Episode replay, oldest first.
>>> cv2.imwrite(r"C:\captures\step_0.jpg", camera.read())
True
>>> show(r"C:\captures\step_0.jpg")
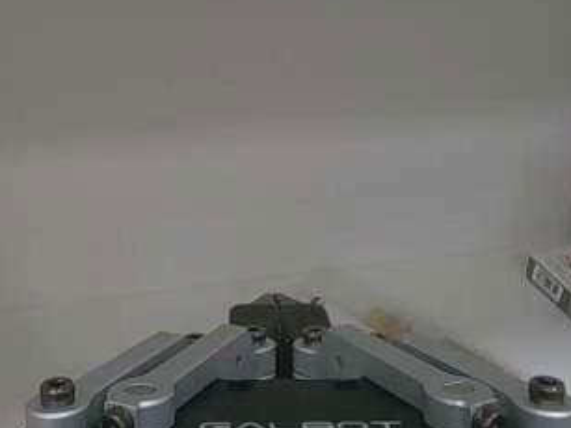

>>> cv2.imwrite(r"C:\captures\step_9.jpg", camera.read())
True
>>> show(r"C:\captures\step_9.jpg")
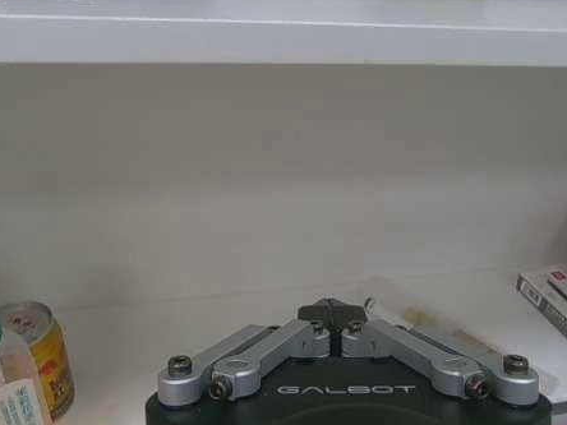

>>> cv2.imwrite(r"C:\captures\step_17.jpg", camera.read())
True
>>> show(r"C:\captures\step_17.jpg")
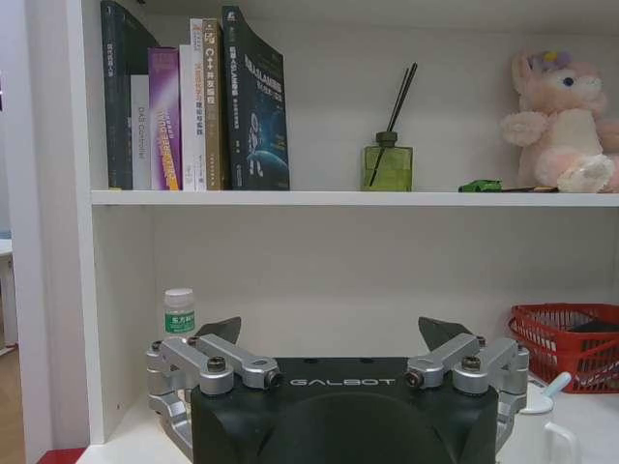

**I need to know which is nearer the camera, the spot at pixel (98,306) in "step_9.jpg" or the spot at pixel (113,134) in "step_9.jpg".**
the spot at pixel (113,134) in "step_9.jpg"

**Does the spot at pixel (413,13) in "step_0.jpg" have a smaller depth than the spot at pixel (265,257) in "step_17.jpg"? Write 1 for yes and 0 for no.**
1

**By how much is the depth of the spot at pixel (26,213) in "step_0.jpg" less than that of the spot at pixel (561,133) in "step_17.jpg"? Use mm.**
151mm

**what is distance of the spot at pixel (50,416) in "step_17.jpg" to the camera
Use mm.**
745mm

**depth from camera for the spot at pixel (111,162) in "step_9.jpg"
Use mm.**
479mm

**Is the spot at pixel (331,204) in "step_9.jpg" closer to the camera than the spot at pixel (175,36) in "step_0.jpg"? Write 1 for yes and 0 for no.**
0

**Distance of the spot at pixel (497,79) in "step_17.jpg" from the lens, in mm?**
755mm

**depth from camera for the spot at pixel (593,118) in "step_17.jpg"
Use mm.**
679mm

